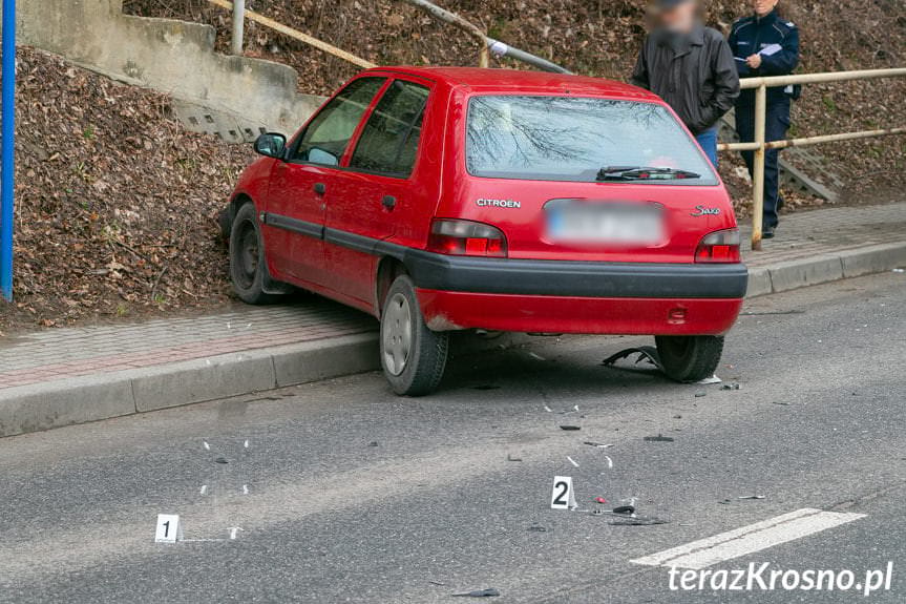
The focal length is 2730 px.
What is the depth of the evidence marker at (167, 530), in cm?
990.1
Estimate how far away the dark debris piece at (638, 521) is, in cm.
1020.3
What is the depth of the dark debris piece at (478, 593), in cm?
869.2
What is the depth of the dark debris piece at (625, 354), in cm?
1621.2
